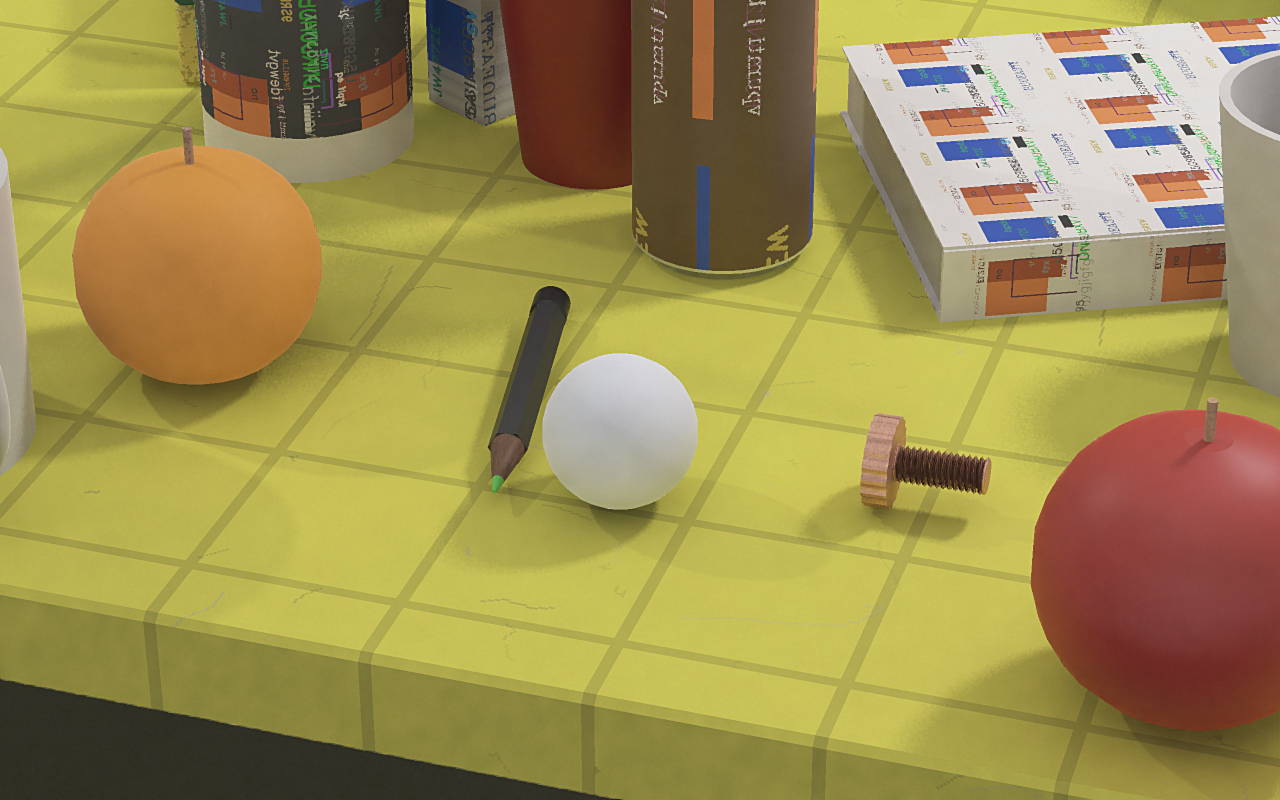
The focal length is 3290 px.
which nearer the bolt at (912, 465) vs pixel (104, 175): The bolt at (912, 465)
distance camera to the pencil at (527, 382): 88.2 centimetres
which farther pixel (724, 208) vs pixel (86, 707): Pixel (86, 707)
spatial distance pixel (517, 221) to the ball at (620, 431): 17.7 centimetres
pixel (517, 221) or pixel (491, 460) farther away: Pixel (517, 221)
